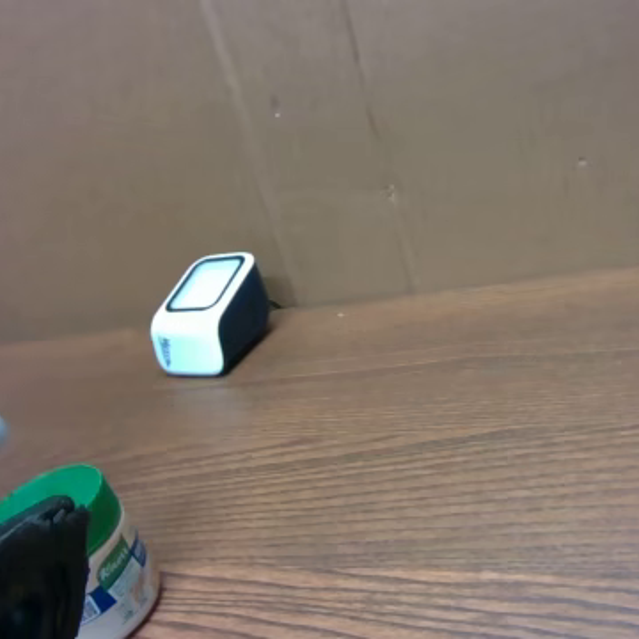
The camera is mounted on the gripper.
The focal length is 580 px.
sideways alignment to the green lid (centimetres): left by 17.3
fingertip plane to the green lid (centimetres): 17.7
